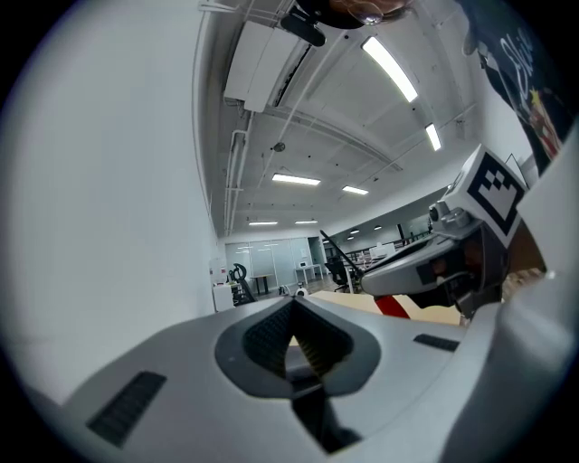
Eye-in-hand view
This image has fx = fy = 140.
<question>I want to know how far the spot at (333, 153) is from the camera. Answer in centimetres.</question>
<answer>Its depth is about 308.8 cm.</answer>
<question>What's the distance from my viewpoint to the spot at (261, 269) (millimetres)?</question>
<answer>It's 4930 mm away.</answer>
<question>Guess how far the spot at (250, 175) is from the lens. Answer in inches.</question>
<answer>Maybe 133.3 in.</answer>
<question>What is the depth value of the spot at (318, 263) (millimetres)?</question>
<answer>5364 mm or so.</answer>
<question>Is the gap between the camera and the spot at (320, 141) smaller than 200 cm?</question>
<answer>nope</answer>
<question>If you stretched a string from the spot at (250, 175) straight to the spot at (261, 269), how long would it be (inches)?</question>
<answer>Roughly 129.1 in in a straight line.</answer>
